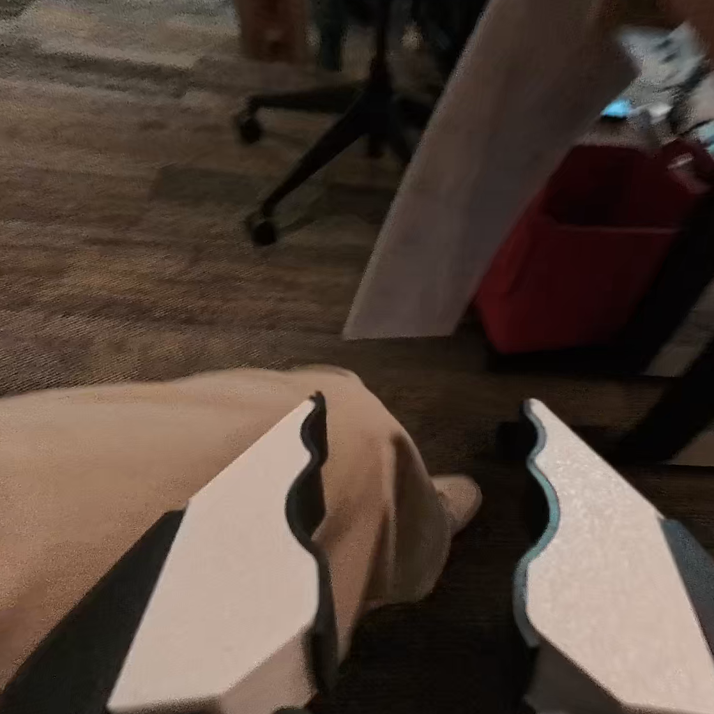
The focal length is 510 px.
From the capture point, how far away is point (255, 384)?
0.256 meters

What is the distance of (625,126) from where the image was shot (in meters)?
1.654

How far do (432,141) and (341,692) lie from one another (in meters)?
0.694

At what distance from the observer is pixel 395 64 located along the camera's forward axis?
1807 millimetres

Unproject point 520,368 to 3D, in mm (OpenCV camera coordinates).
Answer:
(329, 32, 997)

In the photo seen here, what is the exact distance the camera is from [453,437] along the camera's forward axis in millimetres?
887

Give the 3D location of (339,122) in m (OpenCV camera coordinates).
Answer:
(-0.022, -0.465, 1.185)

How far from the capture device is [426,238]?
67.2 centimetres

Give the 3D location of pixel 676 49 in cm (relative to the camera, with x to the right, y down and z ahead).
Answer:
(104.6, -96.8, 173.6)

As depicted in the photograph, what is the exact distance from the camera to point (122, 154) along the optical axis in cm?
139.5

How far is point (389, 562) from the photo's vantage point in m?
0.266

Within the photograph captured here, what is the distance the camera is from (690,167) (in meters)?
0.972

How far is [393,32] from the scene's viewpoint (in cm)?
190.0
